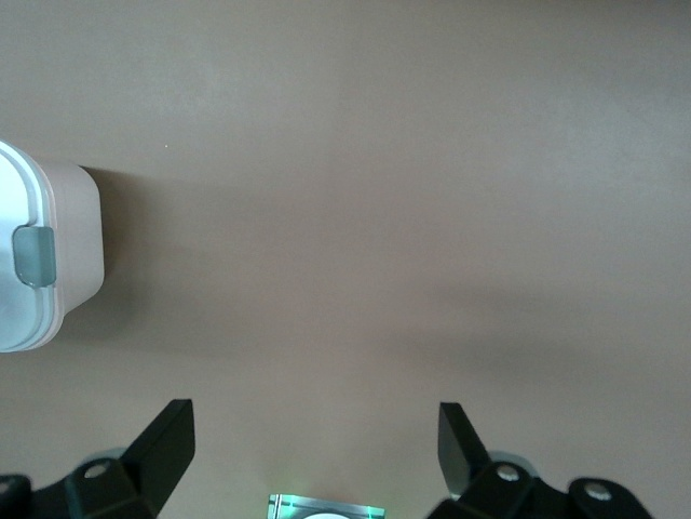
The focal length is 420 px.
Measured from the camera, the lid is 432 mm away.
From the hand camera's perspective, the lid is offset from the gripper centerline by 47 mm up.
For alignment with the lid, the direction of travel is left.
